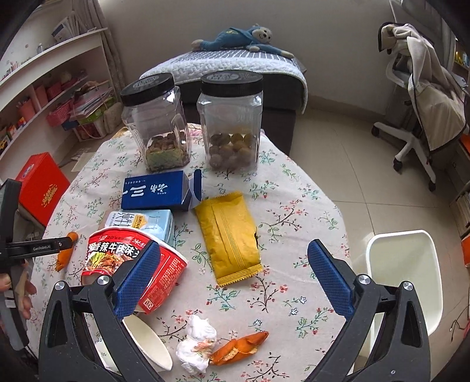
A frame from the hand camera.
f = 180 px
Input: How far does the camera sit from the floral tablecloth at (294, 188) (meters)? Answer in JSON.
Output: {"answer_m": 0.304}
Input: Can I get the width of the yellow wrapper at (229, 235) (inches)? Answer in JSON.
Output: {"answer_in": 2.8}
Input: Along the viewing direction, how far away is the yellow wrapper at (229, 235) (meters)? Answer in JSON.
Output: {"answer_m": 0.226}
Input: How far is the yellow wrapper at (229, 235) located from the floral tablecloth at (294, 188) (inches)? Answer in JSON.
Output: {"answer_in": 5.8}
